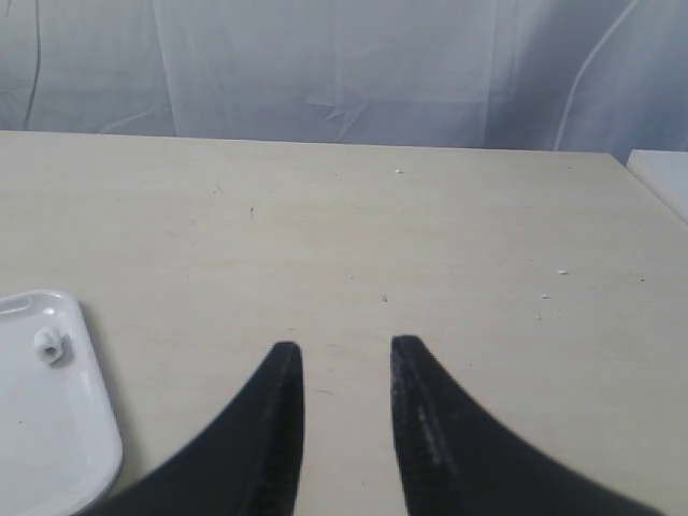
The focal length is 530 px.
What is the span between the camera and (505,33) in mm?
726

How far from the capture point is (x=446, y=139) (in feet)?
2.668

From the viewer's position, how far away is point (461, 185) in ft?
1.946

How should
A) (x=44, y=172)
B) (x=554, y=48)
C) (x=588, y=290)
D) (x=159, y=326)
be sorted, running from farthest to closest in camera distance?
(x=554, y=48)
(x=44, y=172)
(x=588, y=290)
(x=159, y=326)

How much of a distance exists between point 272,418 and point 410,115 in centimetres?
75.5

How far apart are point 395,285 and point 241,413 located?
0.355 meters

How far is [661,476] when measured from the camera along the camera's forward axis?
0.298m

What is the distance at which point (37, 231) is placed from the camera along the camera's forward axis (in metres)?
0.481

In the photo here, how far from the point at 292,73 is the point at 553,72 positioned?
369mm

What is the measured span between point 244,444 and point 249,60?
766mm

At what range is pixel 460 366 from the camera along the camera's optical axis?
1.190 feet

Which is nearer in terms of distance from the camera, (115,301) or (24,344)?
(24,344)

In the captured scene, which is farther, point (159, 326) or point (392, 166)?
point (392, 166)

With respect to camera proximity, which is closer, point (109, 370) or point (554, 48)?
point (109, 370)

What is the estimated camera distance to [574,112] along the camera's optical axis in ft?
2.532

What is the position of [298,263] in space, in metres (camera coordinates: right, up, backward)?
(-0.038, -0.024, -0.455)

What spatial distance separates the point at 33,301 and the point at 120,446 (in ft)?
0.520

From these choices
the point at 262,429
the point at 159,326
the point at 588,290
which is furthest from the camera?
the point at 588,290

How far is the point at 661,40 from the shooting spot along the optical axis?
0.713 meters

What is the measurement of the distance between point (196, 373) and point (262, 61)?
21.61 inches

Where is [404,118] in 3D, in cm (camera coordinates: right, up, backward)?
(9.5, 17.7, -80.4)

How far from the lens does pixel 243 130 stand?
83.8cm

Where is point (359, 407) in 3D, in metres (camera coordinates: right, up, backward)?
(0.011, -0.107, -0.330)
